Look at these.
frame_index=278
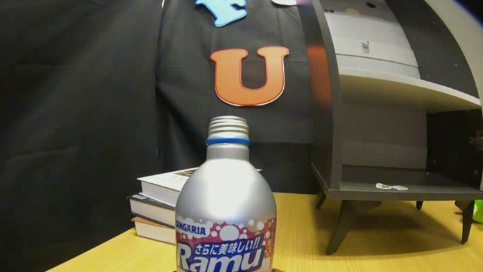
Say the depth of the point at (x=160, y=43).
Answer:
Looks like 0.838 m.
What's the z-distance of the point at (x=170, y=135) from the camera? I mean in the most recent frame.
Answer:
It's 0.815 m away.
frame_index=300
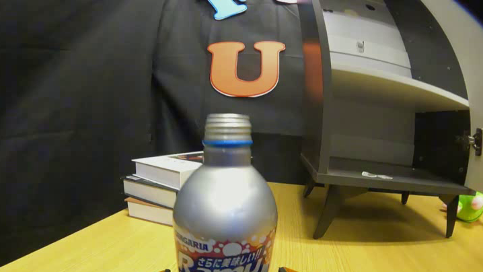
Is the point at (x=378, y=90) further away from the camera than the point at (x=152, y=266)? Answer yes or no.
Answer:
Yes
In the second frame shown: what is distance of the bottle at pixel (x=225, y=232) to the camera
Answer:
0.091 m or so.
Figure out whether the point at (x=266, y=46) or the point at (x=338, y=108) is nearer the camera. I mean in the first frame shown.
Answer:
Going with the point at (x=338, y=108).
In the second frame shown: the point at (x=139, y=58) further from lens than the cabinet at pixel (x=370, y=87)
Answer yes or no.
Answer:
Yes
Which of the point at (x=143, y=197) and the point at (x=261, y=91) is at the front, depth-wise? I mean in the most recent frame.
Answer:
The point at (x=143, y=197) is nearer the lens.
